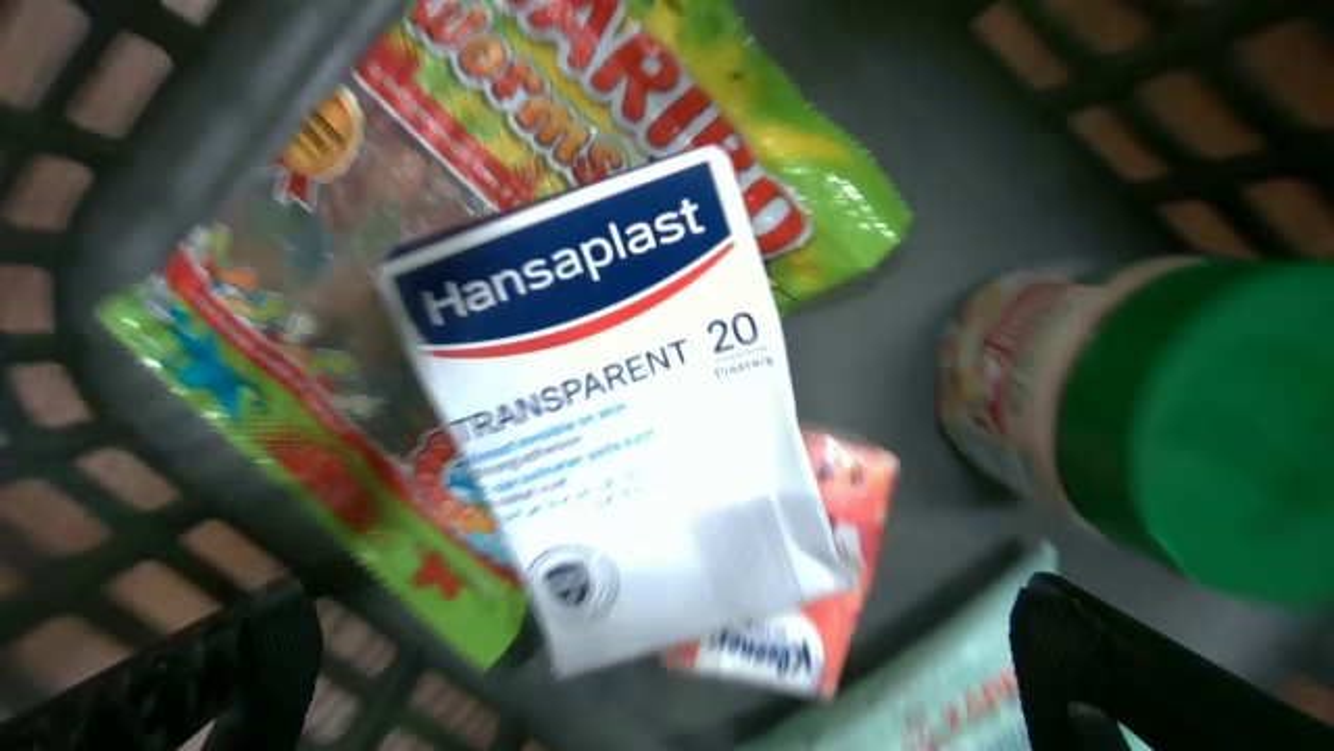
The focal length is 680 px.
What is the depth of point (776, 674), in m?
0.188
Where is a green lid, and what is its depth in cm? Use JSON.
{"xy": [1197, 405], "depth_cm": 12.4}
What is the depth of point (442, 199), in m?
0.165
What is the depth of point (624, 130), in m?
0.165
